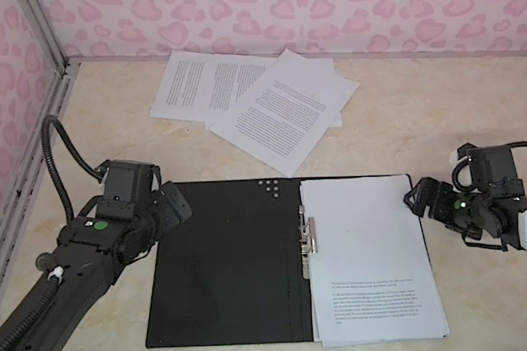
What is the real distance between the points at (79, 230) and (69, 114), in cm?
59.8
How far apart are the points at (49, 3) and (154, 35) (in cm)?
23.9
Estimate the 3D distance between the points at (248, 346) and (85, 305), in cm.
36.0
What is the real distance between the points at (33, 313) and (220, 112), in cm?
67.9
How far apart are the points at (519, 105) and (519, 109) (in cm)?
1.0
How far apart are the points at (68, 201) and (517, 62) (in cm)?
104.9
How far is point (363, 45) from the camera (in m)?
1.25
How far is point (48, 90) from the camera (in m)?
1.24
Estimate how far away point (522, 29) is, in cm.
121.4
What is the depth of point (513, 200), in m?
0.69
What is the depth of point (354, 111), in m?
1.13
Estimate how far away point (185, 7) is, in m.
1.16
